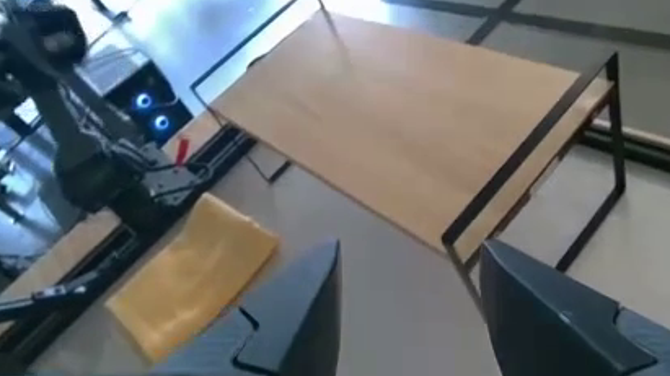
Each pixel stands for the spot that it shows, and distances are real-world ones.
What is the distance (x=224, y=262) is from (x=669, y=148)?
19.90 inches

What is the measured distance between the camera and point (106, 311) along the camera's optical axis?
28.48 inches

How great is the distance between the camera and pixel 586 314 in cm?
7.2

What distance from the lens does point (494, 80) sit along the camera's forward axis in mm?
463

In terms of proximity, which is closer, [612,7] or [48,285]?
[48,285]

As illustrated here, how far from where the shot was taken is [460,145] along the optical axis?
43.2cm

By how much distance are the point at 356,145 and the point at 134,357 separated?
38.6 cm

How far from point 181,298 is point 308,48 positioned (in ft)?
1.093

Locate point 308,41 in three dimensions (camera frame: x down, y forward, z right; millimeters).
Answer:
(-179, 649, -31)

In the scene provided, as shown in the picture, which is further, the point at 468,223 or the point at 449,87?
the point at 449,87

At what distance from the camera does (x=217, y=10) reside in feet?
11.753

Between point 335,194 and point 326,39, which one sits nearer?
point 326,39

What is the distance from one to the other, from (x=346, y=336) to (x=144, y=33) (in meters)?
3.789

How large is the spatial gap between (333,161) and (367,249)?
15.2 cm

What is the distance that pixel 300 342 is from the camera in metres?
0.065

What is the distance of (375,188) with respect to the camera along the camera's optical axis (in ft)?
1.462

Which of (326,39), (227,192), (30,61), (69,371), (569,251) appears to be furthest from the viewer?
(227,192)

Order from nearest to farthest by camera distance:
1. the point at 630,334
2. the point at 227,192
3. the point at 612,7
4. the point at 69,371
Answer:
the point at 630,334
the point at 69,371
the point at 227,192
the point at 612,7

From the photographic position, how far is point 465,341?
1.597ft

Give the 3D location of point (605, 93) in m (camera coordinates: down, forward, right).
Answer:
(-0.075, 0.404, 0.216)

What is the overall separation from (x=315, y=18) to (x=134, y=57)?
1.817m

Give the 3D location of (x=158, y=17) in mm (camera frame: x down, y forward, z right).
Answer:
(-1254, 3950, -1278)

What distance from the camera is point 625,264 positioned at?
0.464m
